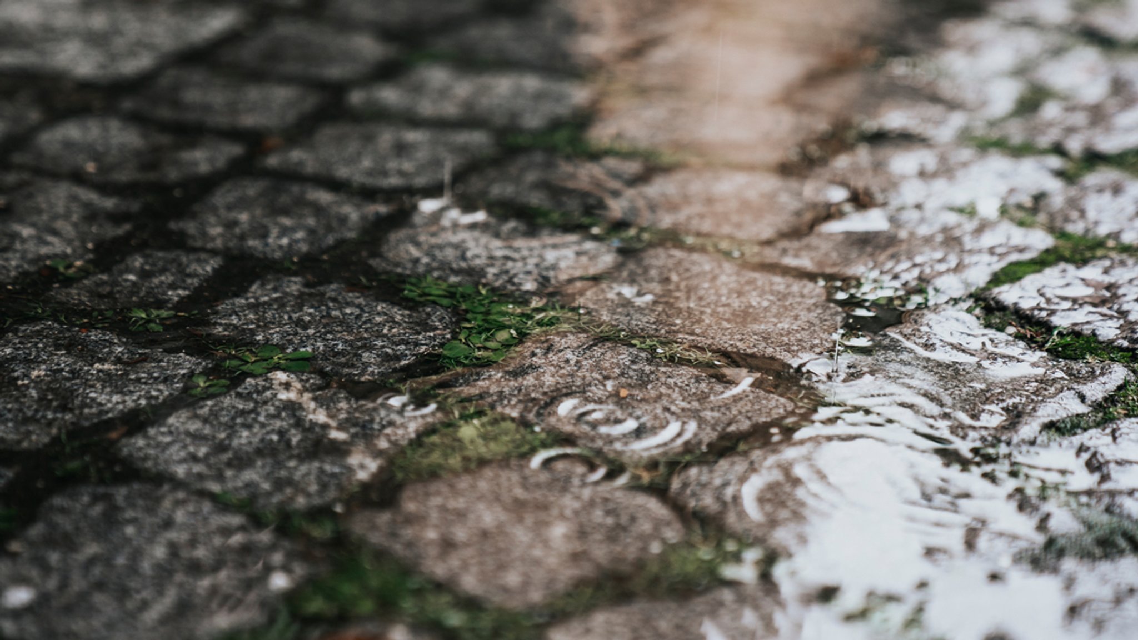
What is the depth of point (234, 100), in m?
1.97
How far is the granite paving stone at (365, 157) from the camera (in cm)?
191.3
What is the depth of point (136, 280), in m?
1.78
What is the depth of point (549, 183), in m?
1.89
